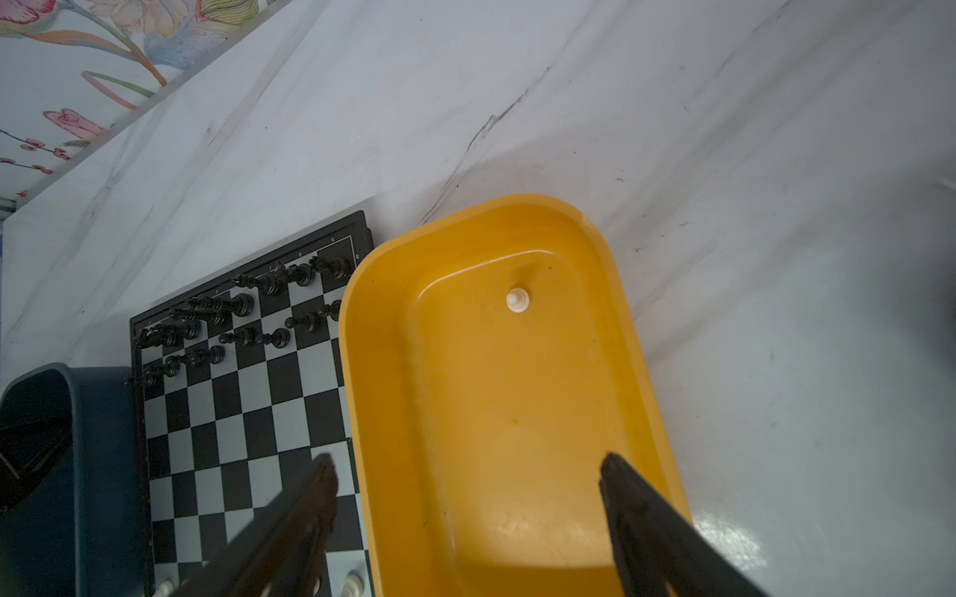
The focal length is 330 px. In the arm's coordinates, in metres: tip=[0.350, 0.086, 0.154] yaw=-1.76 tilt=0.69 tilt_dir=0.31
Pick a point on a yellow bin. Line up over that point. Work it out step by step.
Yellow bin: pixel (496, 399)
Spot straight below the gripper: (537, 388)
Gap right in the picture ≈ -0.029 m
Gap up in the picture ≈ -0.009 m
Picture right, in the arm's axes = (cos(yaw), sin(yaw)) = (cos(-1.76), sin(-1.76)) = (-0.188, -0.982)
Picture up, in the arm's axes = (-sin(yaw), cos(yaw)) = (0.982, -0.188)
Move = gap right × picture right + gap up × picture up = -0.029 × (-0.188, -0.982) + (-0.009) × (0.982, -0.188) = (-0.003, 0.030) m
Goal = tip + move = (0.350, 0.086) + (-0.003, 0.030) = (0.347, 0.116) m
Distance to move = √((-0.003)² + 0.030²) = 0.030 m
Already lined up (within 0.02 m)? 0.030 ≥ 0.02, so no
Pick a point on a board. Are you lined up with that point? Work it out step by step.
Board: pixel (237, 421)
Spot straight below the gripper: (537, 388)
Gap right in the picture ≈ -0.260 m
Gap up in the picture ≈ -0.039 m
Picture right, in the arm's axes = (cos(yaw), sin(yaw)) = (cos(-1.76), sin(-1.76)) = (-0.188, -0.982)
Picture up, in the arm's axes = (-sin(yaw), cos(yaw)) = (0.982, -0.188)
Move = gap right × picture right + gap up × picture up = -0.260 × (-0.188, -0.982) + (-0.039) × (0.982, -0.188) = (0.011, 0.263) m
Goal = tip + move = (0.350, 0.086) + (0.011, 0.263) = (0.361, 0.349) m
Distance to move = √(0.011² + 0.263²) = 0.263 m
Lined up (within 0.02 m)? 0.263 ≥ 0.02, so no
